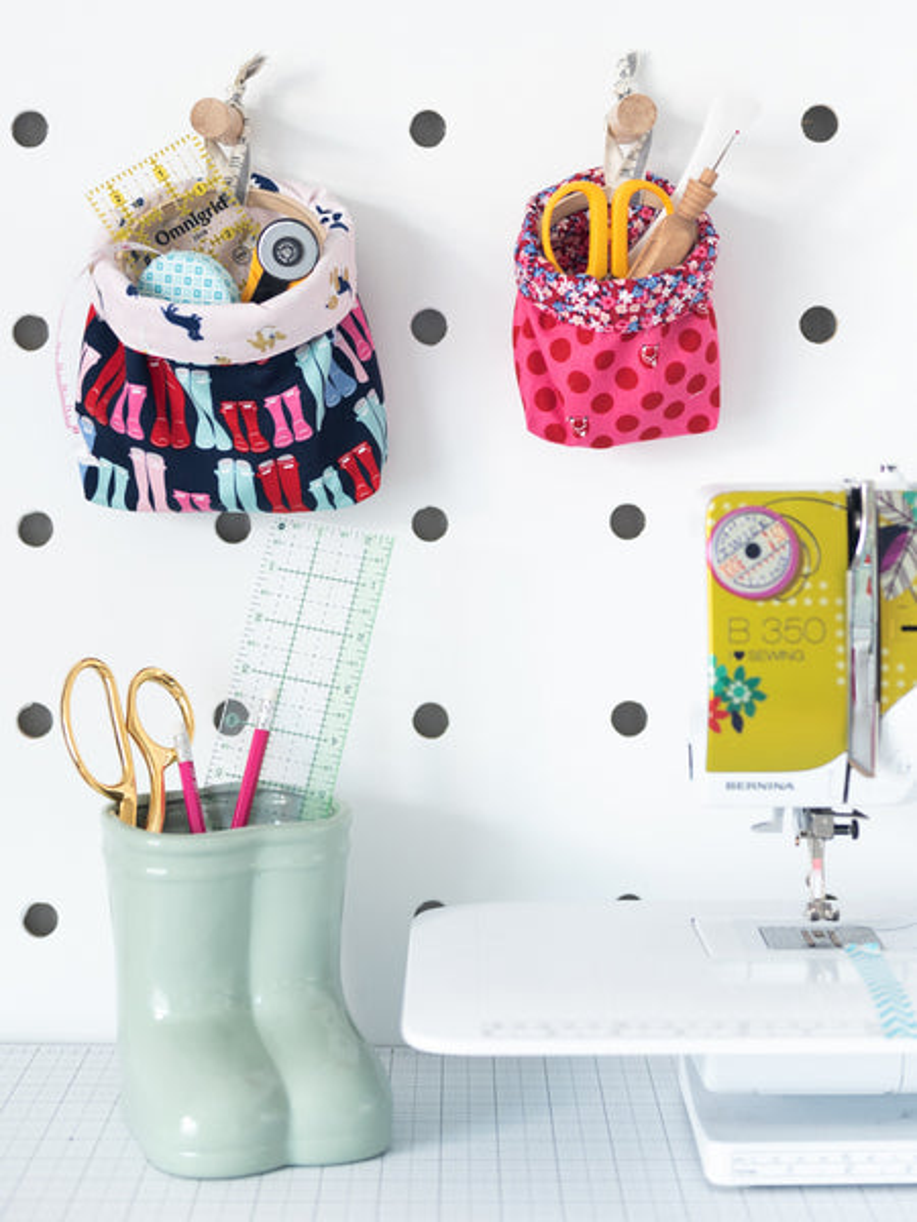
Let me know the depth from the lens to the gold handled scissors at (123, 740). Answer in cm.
110.8 cm
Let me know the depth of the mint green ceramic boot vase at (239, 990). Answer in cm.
108.1 cm
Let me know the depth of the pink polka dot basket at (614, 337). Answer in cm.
109.7 cm
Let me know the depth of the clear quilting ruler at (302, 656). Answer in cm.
117.4 cm
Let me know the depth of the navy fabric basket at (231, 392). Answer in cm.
111.4 cm
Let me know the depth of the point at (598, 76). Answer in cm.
115.5 cm
